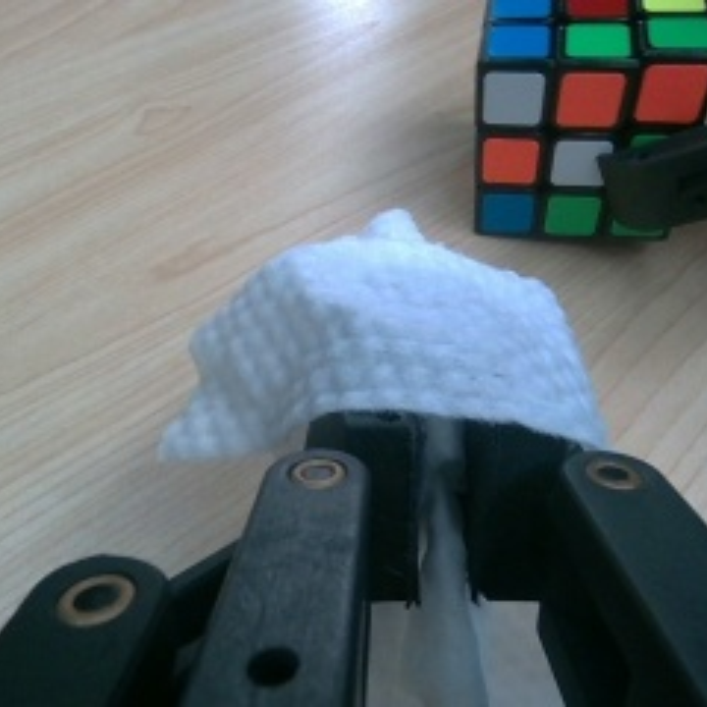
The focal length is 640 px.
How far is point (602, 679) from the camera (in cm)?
6.5
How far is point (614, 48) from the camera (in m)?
0.154
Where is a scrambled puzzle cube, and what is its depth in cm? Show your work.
Location: (599, 69)
Opposite edges: (478, 119), (702, 119)
Size in pixels = 702 − 478 = 224 px
True size ≈ 5.6 cm
Depth = focal length × true size ÷ size in pixels = 640 × 5.6 ÷ 224 = 16.0 cm
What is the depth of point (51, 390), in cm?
15.4
